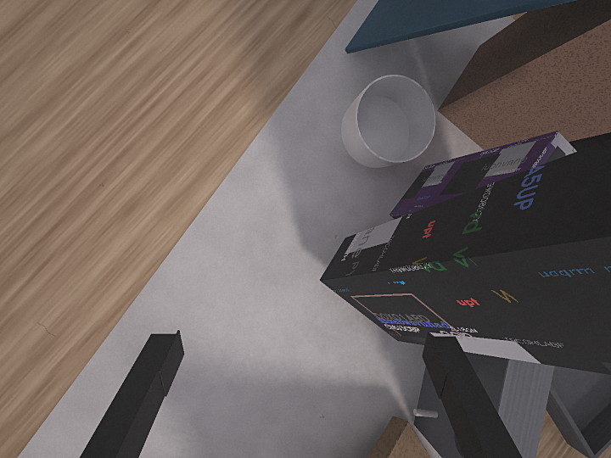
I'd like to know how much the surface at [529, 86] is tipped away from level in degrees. 90
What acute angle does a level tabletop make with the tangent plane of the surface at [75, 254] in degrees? 0
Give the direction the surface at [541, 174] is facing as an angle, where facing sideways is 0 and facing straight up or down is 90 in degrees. 0
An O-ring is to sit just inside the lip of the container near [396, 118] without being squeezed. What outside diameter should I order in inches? 2.1
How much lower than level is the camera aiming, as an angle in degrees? 78
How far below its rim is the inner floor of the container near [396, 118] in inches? 1.2
